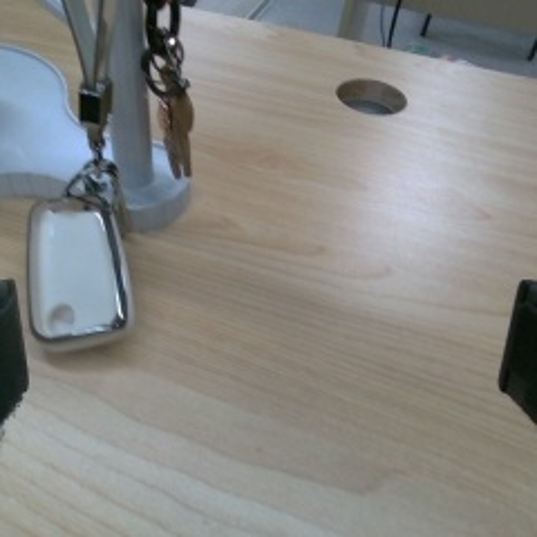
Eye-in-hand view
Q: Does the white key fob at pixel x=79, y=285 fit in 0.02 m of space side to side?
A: nope
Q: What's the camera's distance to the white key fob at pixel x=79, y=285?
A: 0.195 m
